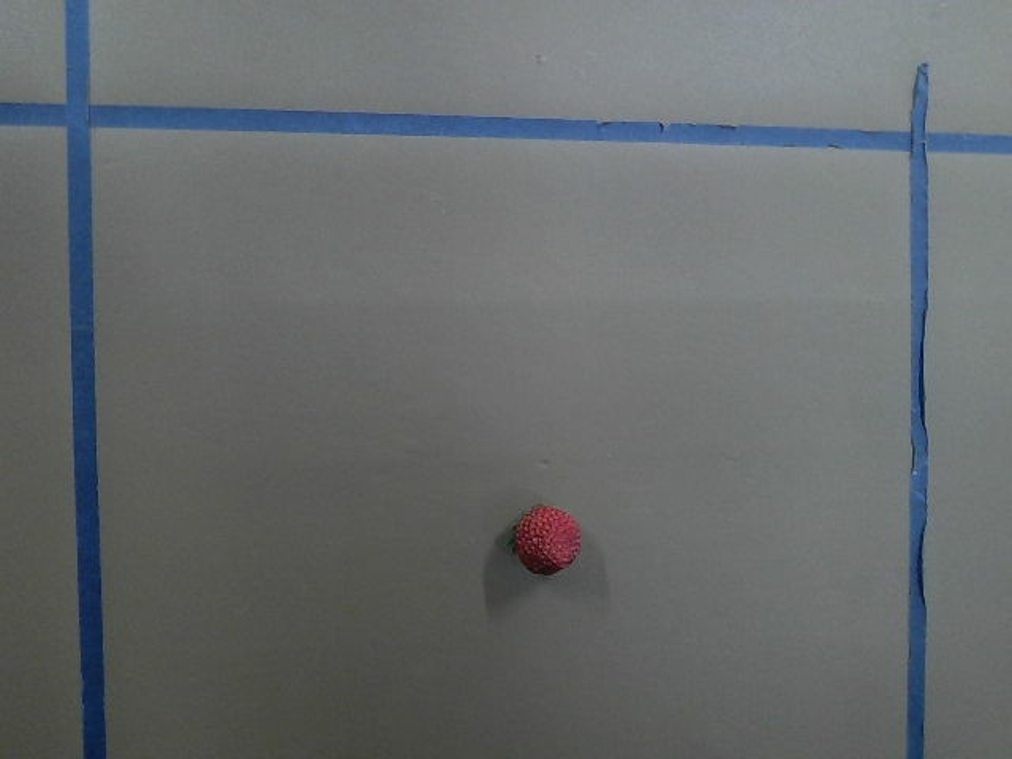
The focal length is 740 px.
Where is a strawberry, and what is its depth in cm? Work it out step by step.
Position in the image: (546, 533)
Edge pixels: (523, 516), (570, 563)
Apparent size = √((570 - 523)² + (563 - 516)²) = 66 px
Actual size ≈ 3.0 cm
Depth = focal length × actual size / apparent size = 740 × 3.0 / 66 = 33.6 cm
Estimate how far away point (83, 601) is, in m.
0.33
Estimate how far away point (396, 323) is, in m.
0.34
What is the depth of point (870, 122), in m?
0.37
